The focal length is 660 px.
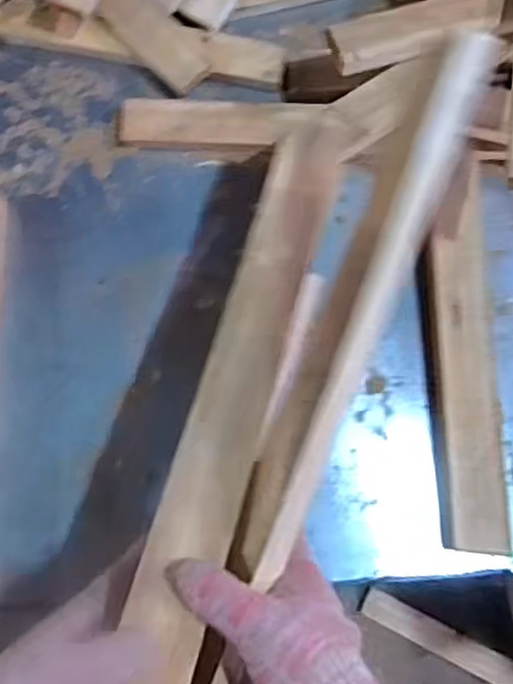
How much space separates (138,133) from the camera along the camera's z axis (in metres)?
0.648

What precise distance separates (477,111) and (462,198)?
9.1 cm

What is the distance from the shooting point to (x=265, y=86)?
0.685m

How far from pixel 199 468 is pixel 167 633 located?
95 millimetres

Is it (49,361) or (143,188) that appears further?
(143,188)

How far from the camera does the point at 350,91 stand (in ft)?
1.970

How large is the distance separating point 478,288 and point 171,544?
382 millimetres

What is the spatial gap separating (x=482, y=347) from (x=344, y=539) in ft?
0.686

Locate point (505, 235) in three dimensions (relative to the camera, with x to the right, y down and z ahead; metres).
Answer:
(0.253, -0.114, 0.699)

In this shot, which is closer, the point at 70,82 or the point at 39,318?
the point at 39,318

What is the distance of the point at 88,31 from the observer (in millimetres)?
665

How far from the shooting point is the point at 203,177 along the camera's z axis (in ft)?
2.171

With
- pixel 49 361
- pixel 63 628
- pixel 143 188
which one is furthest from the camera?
pixel 143 188

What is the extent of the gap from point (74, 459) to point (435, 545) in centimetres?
31.5

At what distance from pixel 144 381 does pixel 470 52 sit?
386 millimetres

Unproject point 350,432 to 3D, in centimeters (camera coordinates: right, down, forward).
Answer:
(8.2, 7.8, 62.5)

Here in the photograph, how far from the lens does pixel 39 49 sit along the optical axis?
676 millimetres

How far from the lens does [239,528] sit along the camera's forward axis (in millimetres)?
439

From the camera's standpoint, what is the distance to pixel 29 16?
662 millimetres

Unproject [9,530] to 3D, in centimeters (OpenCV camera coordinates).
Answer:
(-20.5, 15.3, 54.7)

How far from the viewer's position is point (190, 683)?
16.11 inches

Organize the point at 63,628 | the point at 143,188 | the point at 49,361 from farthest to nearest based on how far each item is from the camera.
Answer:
1. the point at 143,188
2. the point at 49,361
3. the point at 63,628
